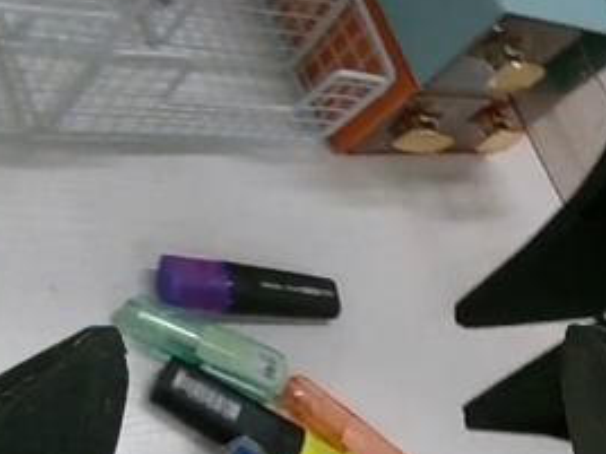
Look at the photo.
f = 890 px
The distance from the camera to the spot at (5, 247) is thirty-nine centimetres.
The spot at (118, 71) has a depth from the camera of forty-nine centimetres.
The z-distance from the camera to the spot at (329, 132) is fifty-four centimetres.
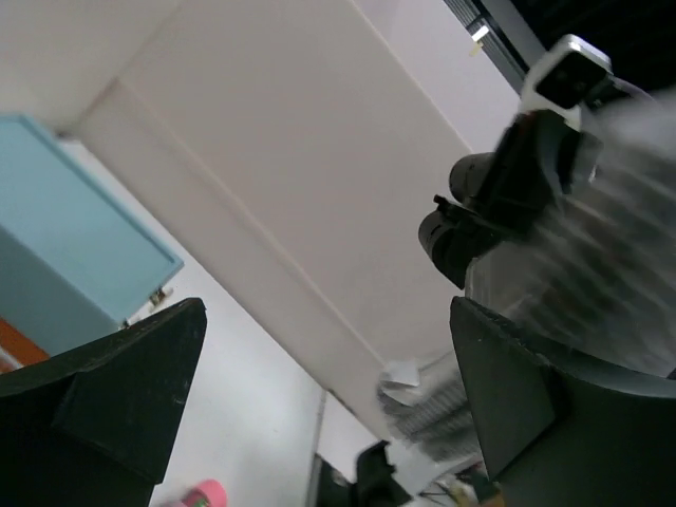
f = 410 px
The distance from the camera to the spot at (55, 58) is sixty centimetres.
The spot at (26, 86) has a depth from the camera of sixty-one centimetres.
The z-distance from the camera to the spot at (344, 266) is eighty-four centimetres.
